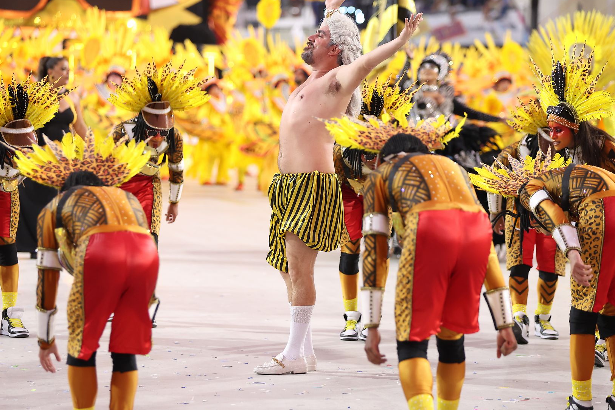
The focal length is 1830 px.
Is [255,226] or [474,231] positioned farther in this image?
[255,226]

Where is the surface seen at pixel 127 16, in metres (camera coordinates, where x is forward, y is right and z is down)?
(37.29, -3.68, -3.86)

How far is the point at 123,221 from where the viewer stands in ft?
18.3

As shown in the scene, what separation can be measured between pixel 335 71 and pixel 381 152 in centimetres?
191

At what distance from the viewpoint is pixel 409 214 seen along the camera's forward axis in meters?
5.56

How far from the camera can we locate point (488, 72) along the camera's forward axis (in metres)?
27.7

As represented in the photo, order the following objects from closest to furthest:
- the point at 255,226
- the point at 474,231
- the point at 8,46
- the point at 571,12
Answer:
the point at 474,231 → the point at 255,226 → the point at 8,46 → the point at 571,12

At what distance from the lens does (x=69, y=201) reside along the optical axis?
561cm

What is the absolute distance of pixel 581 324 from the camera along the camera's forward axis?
656 cm

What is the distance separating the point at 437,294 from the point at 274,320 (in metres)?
5.10

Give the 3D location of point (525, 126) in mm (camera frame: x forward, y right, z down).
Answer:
(9531, 1140, -408)

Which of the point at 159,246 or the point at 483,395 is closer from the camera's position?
the point at 483,395

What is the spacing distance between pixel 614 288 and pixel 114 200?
195cm

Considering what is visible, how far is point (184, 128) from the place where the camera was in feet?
91.4

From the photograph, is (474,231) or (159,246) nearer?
(474,231)

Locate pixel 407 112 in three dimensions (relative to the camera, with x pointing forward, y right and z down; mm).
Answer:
(7597, 415, -383)

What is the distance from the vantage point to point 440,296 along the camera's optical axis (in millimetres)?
5510

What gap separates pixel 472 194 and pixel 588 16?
9.66 meters

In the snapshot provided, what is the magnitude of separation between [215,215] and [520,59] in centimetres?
739

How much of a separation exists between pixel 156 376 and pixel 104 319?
247 cm

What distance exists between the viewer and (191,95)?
33.3 feet

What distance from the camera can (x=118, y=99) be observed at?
10.1m

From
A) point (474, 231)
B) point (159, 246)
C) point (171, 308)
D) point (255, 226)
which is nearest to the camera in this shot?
point (474, 231)
